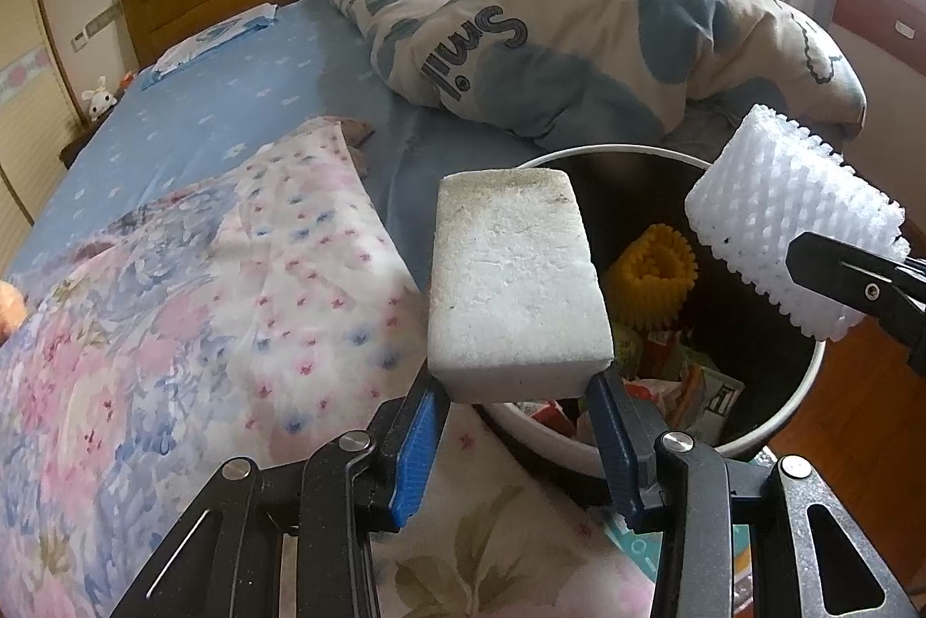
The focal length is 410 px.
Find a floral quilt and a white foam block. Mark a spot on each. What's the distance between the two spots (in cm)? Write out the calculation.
Floral quilt: pixel (250, 315), depth ≈ 21.1 cm
White foam block: pixel (517, 305), depth ≈ 11.0 cm
Offset across the image ≈ 16.2 cm
Depth offset = 21.1 − 11.0 = 10.1 cm
Total distance = √(offset across the image² + depth offset²) = √(16.2² + 10.1²) = 19.1 cm
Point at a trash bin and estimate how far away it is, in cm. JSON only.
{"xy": [628, 188], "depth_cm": 26.9}
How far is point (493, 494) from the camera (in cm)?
14.3
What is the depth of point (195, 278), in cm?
23.6
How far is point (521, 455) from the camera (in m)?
0.164
